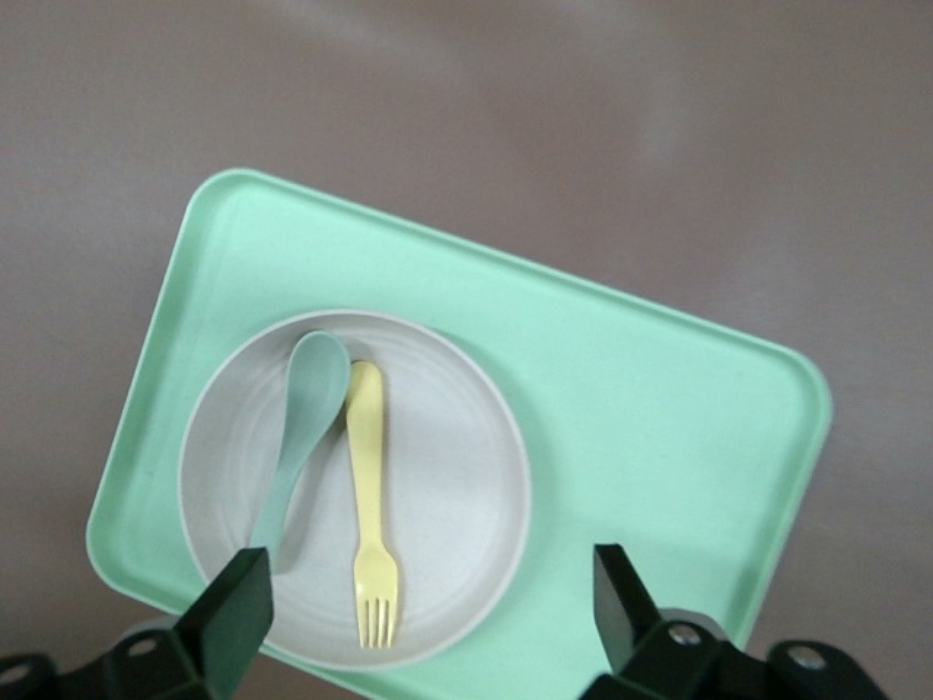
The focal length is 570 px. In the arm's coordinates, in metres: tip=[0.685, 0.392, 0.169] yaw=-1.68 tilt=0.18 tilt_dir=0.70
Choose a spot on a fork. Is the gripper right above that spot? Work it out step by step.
Fork: at (373, 568)
Spot straight below the gripper: (484, 459)
Gap right in the picture ~ -0.064 m
Gap up in the picture ~ -0.062 m
Picture right, in the arm's axes = (cos(yaw), sin(yaw)) = (cos(-1.68), sin(-1.68)) = (-0.109, -0.994)
Picture up, in the arm's axes = (-sin(yaw), cos(yaw)) = (0.994, -0.109)
Move = gap right * picture right + gap up * picture up = -0.064 * (-0.109, -0.994) + (-0.062) * (0.994, -0.109) = (-0.055, 0.070) m
New position = tip + move = (0.685, 0.392) + (-0.055, 0.070) = (0.630, 0.462) m
Distance to move = sqrt((-0.055)**2 + 0.070**2) = 0.089 m
Lined up (within 0.02 m)? 0.089 >= 0.02, so no
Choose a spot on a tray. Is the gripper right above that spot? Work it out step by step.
Tray: at (675, 429)
Spot straight below the gripper: (484, 459)
Gap right in the picture ~ 0.107 m
Gap up in the picture ~ 0.017 m
Picture right, in the arm's axes = (cos(yaw), sin(yaw)) = (cos(-1.68), sin(-1.68)) = (-0.109, -0.994)
Picture up, in the arm's axes = (-sin(yaw), cos(yaw)) = (0.994, -0.109)
Move = gap right * picture right + gap up * picture up = 0.107 * (-0.109, -0.994) + 0.017 * (0.994, -0.109) = (0.005, -0.108) m
New position = tip + move = (0.685, 0.392) + (0.005, -0.108) = (0.690, 0.284) m
Distance to move = sqrt(0.005**2 + (-0.108)**2) = 0.108 m
Lined up (within 0.02 m)? 0.108 >= 0.02, so no
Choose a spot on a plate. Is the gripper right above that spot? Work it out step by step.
Plate: at (455, 481)
Spot straight below the gripper: (484, 459)
Gap right in the picture ~ -0.017 m
Gap up in the picture ~ -0.013 m
Picture right, in the arm's axes = (cos(yaw), sin(yaw)) = (cos(-1.68), sin(-1.68)) = (-0.109, -0.994)
Picture up, in the arm's axes = (-sin(yaw), cos(yaw)) = (0.994, -0.109)
Move = gap right * picture right + gap up * picture up = -0.017 * (-0.109, -0.994) + (-0.013) * (0.994, -0.109) = (-0.011, 0.018) m
New position = tip + move = (0.685, 0.392) + (-0.011, 0.018) = (0.674, 0.410) m
Distance to move = sqrt((-0.011)**2 + 0.018**2) = 0.021 m
Lined up (within 0.02 m)? 0.021 >= 0.02, so no
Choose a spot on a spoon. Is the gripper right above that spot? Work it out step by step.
Spoon: at (318, 363)
Spot straight below the gripper: (484, 459)
Gap right in the picture ~ -0.090 m
Gap up in the picture ~ 0.056 m
Picture right, in the arm's axes = (cos(yaw), sin(yaw)) = (cos(-1.68), sin(-1.68)) = (-0.109, -0.994)
Picture up, in the arm's axes = (-sin(yaw), cos(yaw)) = (0.994, -0.109)
Move = gap right * picture right + gap up * picture up = -0.090 * (-0.109, -0.994) + 0.056 * (0.994, -0.109) = (0.065, 0.083) m
New position = tip + move = (0.685, 0.392) + (0.065, 0.083) = (0.750, 0.475) m
Distance to move = sqrt(0.065**2 + 0.083**2) = 0.105 m
Lined up (within 0.02 m)? 0.105 >= 0.02, so no
